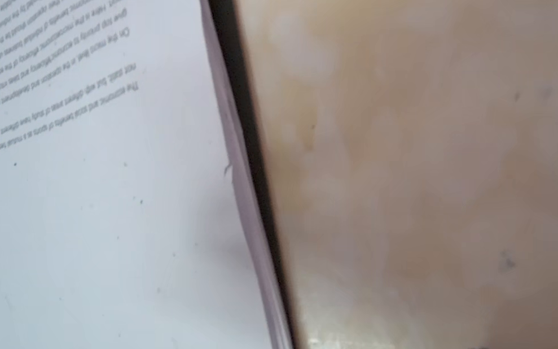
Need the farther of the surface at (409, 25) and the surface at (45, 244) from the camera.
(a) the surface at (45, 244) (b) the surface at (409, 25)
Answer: a
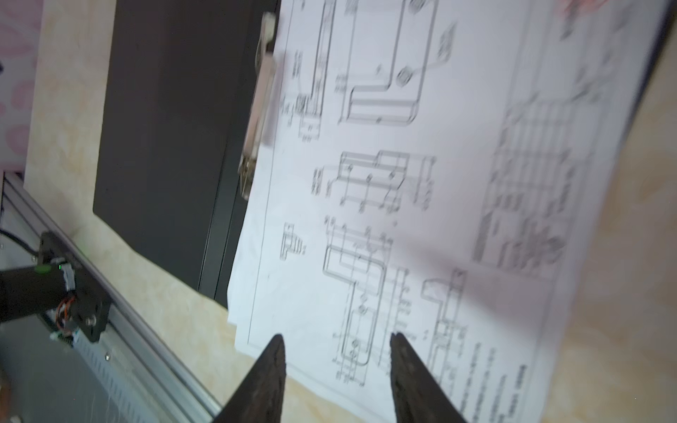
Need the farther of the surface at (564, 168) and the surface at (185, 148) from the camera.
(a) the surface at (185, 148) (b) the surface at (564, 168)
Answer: a
